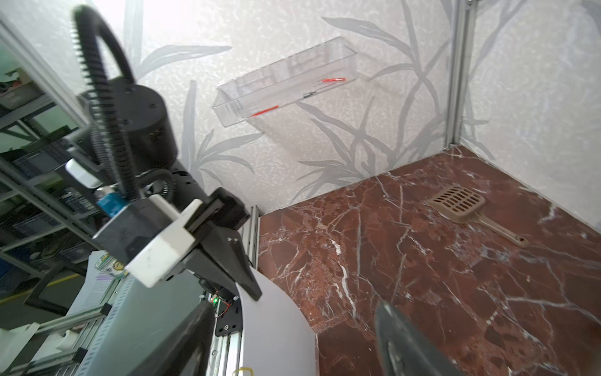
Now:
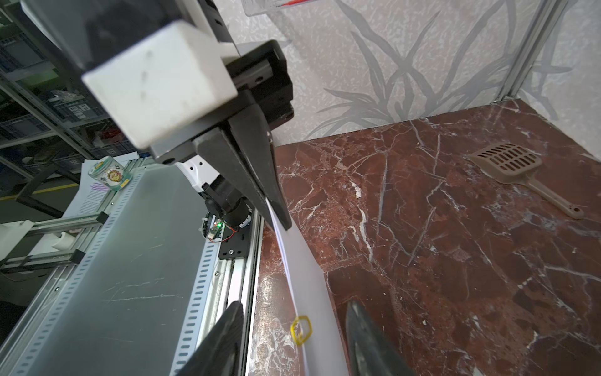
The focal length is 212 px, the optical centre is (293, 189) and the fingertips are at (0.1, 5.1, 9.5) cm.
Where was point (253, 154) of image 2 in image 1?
[221, 257]
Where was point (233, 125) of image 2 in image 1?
[204, 244]
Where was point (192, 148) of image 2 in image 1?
[182, 265]
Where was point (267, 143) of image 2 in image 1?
[229, 247]
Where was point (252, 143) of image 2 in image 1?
[219, 251]
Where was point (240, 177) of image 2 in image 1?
[216, 275]
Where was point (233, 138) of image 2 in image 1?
[206, 252]
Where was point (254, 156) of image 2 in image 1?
[222, 258]
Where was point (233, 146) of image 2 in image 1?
[207, 257]
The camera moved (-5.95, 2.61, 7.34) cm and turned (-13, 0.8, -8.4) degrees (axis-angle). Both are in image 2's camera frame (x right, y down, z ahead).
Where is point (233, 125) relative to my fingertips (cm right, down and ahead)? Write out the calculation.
Same point in image 1: (204, 244)
Lens distortion: small, but non-square pixels can throw off triangulation
Depth ~ 12.6 cm
Right of the camera ~ -3.6 cm
Down from the camera ~ -3.6 cm
Offset = (right, down, depth) - fingertips = (-3.6, -3.6, 12.6) - (0.1, 5.1, 9.5) = (-3.7, -8.7, 3.1) cm
Between the fingers? no
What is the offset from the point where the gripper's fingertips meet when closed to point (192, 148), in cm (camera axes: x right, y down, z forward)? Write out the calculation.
Same point in image 1: (182, 265)
Lens distortion: small, but non-square pixels can throw off triangulation
Depth ~ 13.9 cm
Right of the camera = (x - centre x) * depth / focal length = (192 - 293) * 13.9 / 212 = -6.6 cm
Down from the camera = (y - centre y) * depth / focal length = (148 - 189) * 13.9 / 212 = -2.7 cm
Offset = (right, down, depth) - fingertips = (-6.6, -2.7, 13.9) - (0.1, 5.1, 9.5) = (-6.7, -7.8, 4.4) cm
Between the fingers? no
